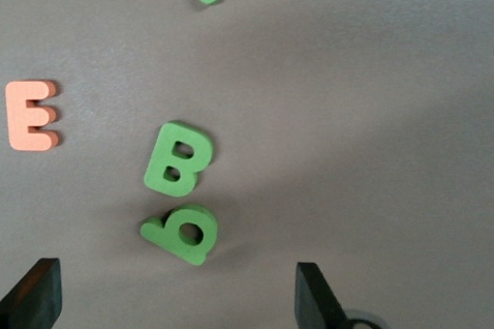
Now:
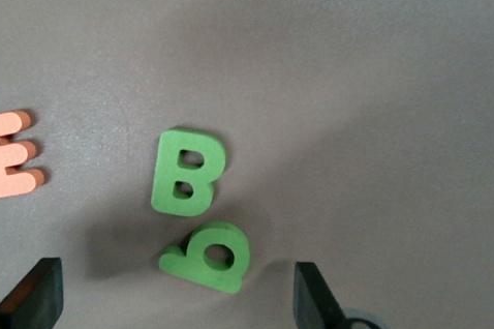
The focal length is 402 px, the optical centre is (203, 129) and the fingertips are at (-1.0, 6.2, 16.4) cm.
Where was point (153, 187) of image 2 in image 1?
[147, 167]
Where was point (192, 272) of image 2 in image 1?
[167, 242]
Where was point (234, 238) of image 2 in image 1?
[206, 221]
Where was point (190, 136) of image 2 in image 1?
[186, 131]
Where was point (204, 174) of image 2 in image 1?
[191, 164]
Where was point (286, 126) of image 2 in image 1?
[268, 138]
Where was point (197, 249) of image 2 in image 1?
[174, 224]
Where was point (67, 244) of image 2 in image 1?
[67, 199]
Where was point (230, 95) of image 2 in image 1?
[227, 103]
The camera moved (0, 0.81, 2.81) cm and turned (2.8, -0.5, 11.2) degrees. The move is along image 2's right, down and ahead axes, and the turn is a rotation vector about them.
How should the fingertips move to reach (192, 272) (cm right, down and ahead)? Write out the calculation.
Match in image 1: (167, 242)
Lens distortion: small
Without the rotation = (167, 242) rotated by (-2.8, 0.5, -11.2) degrees = (195, 268)
Shift in y = 268 - 272 = -4 px, too small to triangulate
Depth ~ 15.4 cm
Right of the camera = (x - centre x) * depth / focal length = (192 - 203) * 15.4 / 402 = -0.4 cm
Down from the camera = (y - centre y) * depth / focal length = (272 - 129) * 15.4 / 402 = 5.5 cm
Offset = (right, down, depth) - fingertips = (-0.4, 5.5, 15.4) - (-1.0, 6.2, 16.4) = (0.6, -0.7, -1.0) cm
Between the fingers? yes
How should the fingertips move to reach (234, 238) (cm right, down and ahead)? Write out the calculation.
Match in image 1: (206, 221)
Lens distortion: small
Without the rotation = (206, 221) rotated by (-2.8, 0.5, -11.2) degrees = (230, 239)
Shift in x = 230 - 234 = -4 px, too small to triangulate
Depth ~ 15.1 cm
Right of the camera = (x - centre x) * depth / focal length = (234 - 203) * 15.1 / 402 = 1.2 cm
Down from the camera = (y - centre y) * depth / focal length = (238 - 129) * 15.1 / 402 = 4.1 cm
Offset = (right, down, depth) - fingertips = (1.2, 4.1, 15.1) - (-1.0, 6.2, 16.4) = (2.2, -2.1, -1.3) cm
Between the fingers? no
